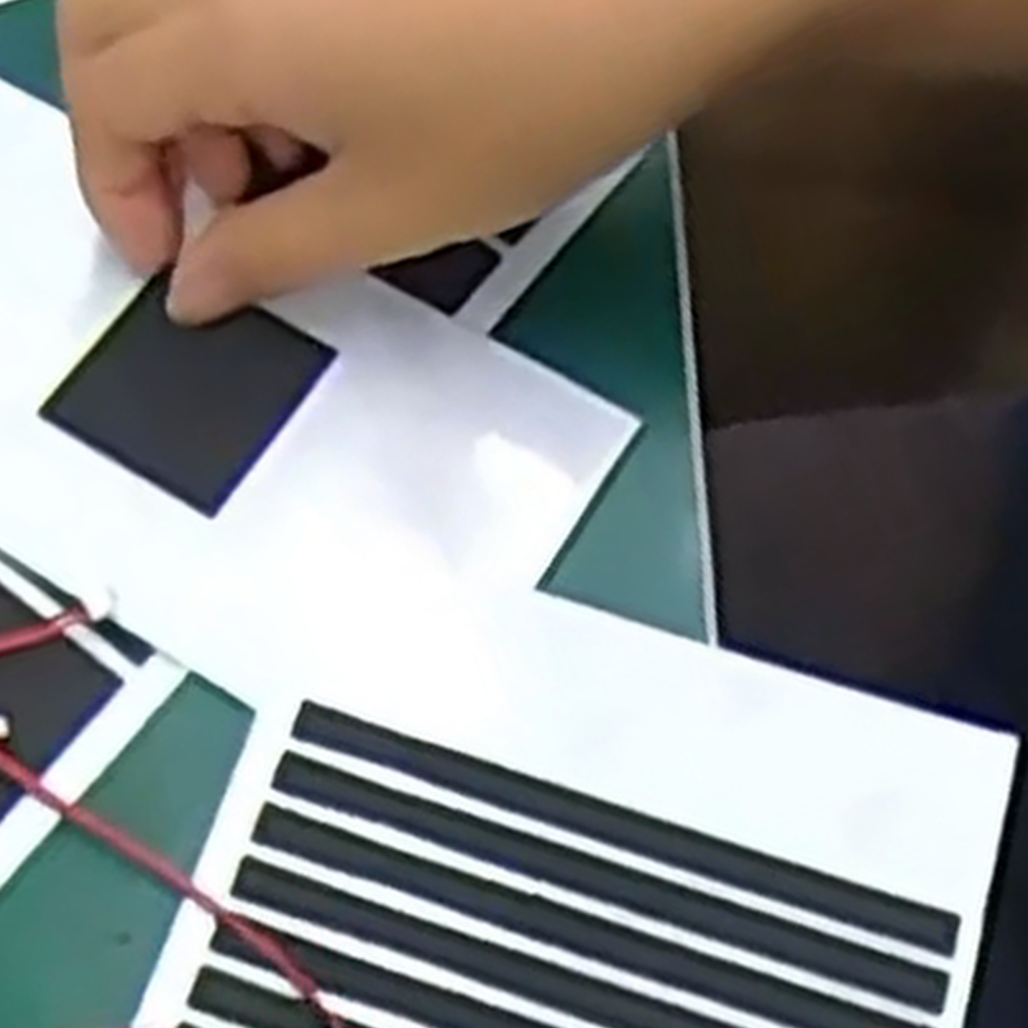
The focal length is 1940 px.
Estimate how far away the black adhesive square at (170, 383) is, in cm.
35.5
